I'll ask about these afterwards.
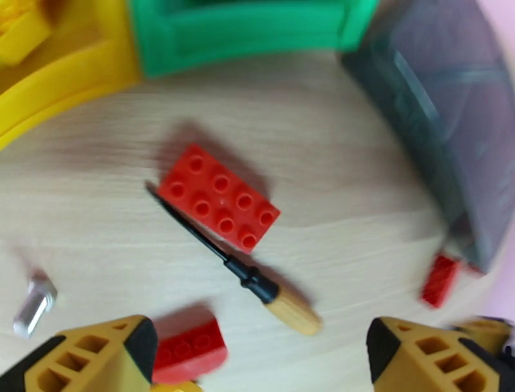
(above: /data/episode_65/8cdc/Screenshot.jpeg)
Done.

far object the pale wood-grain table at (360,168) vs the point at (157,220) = pale wood-grain table at (360,168)
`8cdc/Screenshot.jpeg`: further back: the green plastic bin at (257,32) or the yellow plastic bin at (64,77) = green plastic bin
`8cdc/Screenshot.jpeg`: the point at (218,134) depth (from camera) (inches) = 6.0
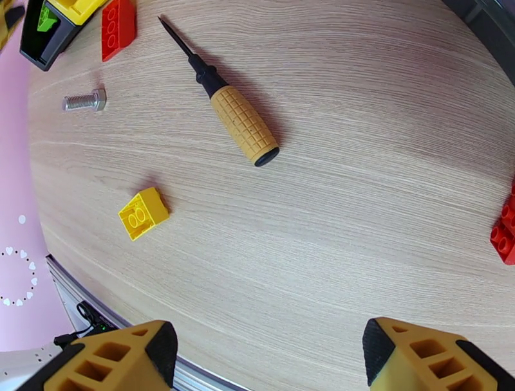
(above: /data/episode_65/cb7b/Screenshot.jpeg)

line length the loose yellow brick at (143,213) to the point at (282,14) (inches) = 7.7
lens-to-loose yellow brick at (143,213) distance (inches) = 8.9
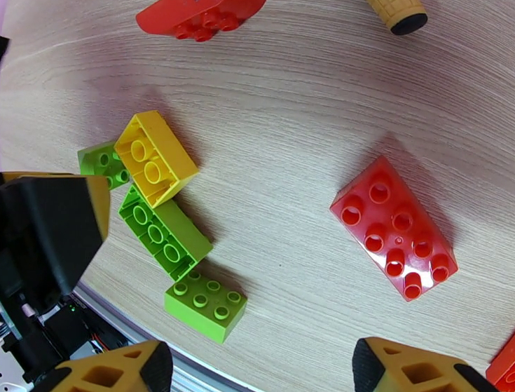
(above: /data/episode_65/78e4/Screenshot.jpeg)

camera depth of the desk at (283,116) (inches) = 5.6
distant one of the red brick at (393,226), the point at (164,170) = point at (164,170)
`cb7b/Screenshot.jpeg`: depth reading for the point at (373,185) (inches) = 6.2
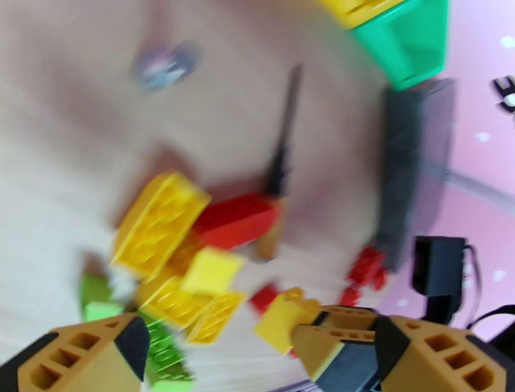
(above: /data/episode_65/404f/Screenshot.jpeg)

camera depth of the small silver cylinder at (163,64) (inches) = 4.9
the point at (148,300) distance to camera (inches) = 6.4
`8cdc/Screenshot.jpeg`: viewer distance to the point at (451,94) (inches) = 5.1
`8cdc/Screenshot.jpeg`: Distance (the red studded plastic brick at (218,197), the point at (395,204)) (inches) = 6.0
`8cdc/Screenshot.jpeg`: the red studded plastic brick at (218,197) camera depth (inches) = 5.6
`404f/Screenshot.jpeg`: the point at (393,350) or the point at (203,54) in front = point at (393,350)
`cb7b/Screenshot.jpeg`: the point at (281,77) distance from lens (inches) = 6.2
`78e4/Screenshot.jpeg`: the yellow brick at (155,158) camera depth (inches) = 6.4
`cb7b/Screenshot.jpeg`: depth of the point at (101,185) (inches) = 10.7
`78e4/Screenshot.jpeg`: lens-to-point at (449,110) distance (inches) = 4.2
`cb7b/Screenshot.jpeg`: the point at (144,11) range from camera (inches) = 7.1
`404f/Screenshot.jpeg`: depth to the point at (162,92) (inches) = 5.7
